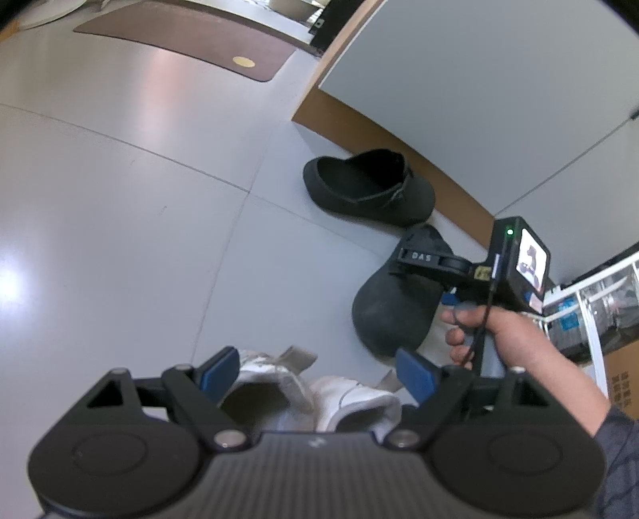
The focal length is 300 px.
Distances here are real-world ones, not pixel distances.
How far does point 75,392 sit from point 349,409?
248 millimetres

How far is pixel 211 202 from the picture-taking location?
0.347 metres

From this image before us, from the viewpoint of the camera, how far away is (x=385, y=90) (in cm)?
41.3

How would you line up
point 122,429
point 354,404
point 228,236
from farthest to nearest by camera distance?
point 228,236 → point 354,404 → point 122,429

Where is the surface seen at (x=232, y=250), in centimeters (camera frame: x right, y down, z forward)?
(-10.0, -3.9, 33.5)

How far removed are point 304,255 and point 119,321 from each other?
0.781 ft

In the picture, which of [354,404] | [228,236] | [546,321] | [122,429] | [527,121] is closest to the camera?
[122,429]

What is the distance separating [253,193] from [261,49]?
54.4 centimetres

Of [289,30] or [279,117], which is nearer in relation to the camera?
[279,117]

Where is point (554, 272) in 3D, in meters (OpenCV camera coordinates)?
(0.741, -0.037, 0.718)

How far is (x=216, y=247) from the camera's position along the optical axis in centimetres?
32.6

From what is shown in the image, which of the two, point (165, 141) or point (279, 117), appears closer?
point (165, 141)

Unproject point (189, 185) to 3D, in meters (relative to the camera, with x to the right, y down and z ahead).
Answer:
(-0.164, -0.125, 0.340)

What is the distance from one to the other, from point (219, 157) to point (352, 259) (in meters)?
0.244

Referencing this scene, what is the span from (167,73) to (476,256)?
792mm

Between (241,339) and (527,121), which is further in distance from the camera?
(527,121)

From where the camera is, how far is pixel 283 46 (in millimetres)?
665

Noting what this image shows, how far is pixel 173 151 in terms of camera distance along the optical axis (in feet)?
1.141

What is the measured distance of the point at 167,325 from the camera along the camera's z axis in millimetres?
265

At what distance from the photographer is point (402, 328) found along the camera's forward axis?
342 millimetres

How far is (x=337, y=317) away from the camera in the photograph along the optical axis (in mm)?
370

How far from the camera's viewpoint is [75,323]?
21.4cm

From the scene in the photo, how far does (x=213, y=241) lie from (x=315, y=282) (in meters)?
0.136
